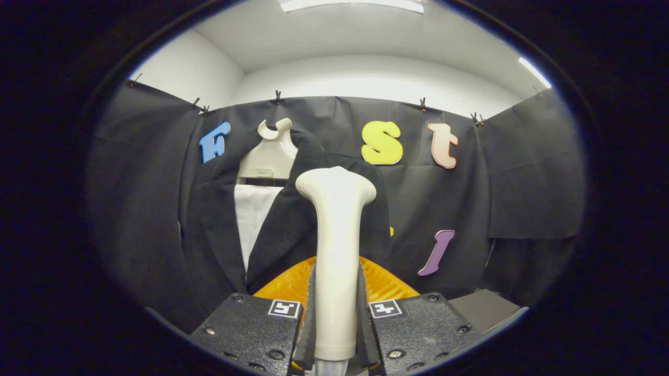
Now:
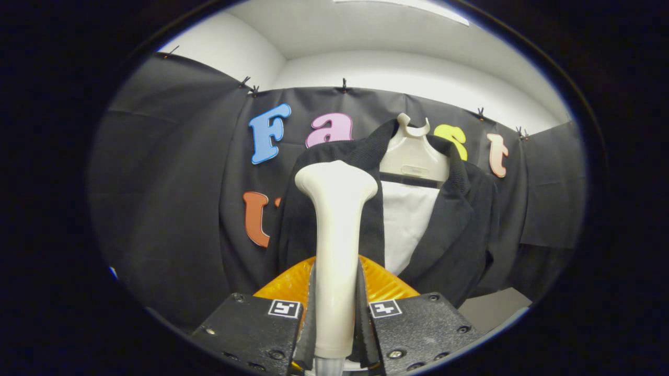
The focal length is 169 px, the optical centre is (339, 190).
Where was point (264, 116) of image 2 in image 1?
[211, 135]
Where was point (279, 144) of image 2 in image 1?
hidden
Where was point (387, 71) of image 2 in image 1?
[327, 76]
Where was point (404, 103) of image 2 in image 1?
[333, 105]
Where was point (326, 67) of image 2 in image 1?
[274, 79]
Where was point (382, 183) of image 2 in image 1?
[233, 186]
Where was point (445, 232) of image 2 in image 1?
[280, 230]
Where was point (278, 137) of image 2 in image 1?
[219, 153]
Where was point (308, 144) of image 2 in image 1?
hidden
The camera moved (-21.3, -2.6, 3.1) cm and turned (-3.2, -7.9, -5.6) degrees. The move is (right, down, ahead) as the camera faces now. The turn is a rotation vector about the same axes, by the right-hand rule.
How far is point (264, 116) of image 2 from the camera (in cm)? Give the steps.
Match in image 1: (211, 135)
Lens distortion: too large to triangulate
Estimated depth ≈ 77.0 cm
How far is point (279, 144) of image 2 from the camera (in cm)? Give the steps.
Match in image 1: hidden, so can't triangulate
Estimated depth ≈ 75.0 cm
